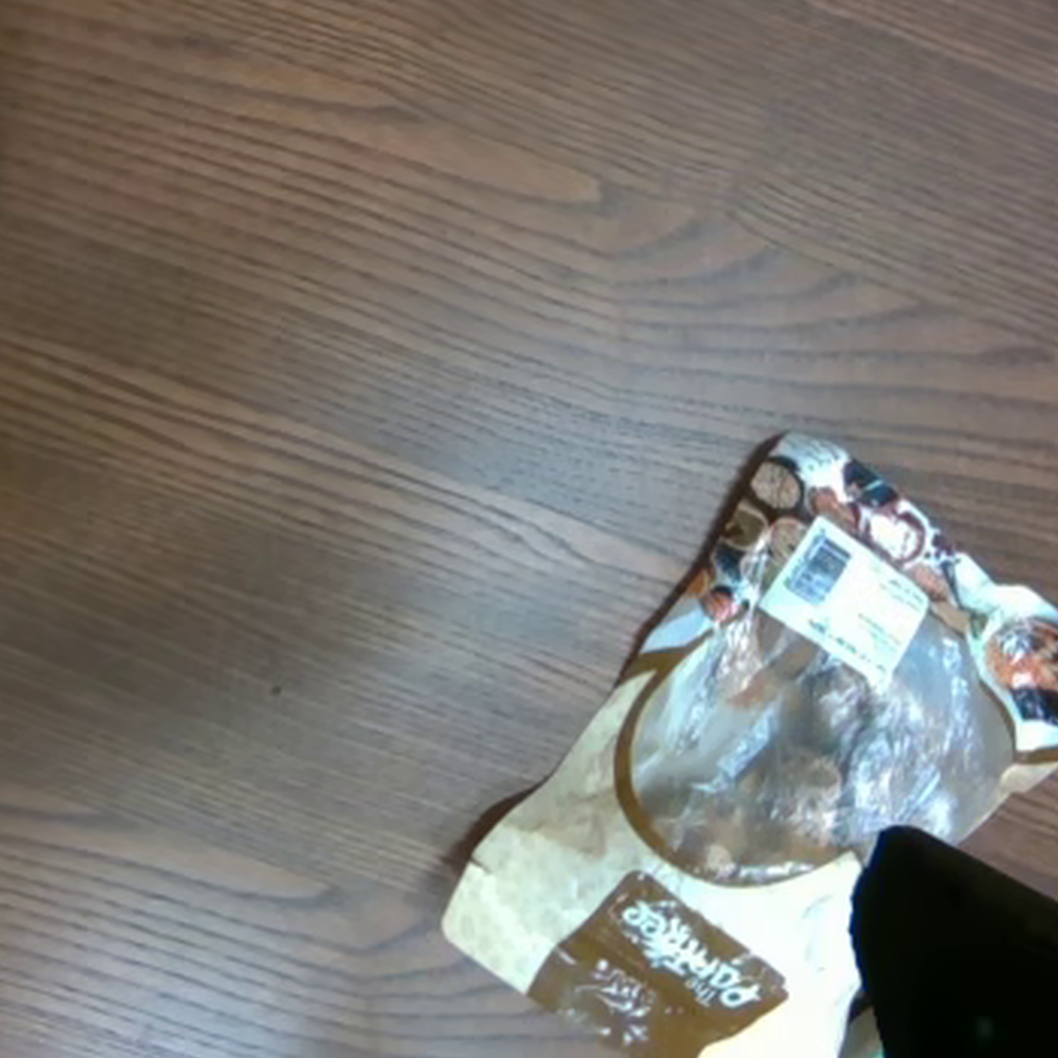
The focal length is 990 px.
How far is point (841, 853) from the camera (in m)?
0.34
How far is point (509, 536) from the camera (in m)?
0.37
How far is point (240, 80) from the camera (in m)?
0.36
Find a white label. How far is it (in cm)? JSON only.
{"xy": [844, 600], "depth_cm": 34.6}
